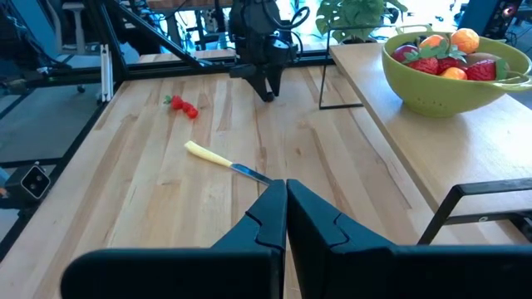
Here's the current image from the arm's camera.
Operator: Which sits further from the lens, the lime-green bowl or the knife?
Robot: the knife
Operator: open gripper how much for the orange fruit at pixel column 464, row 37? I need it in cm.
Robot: about 2.8 cm
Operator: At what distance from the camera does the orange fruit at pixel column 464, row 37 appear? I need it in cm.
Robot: about 29.1 cm
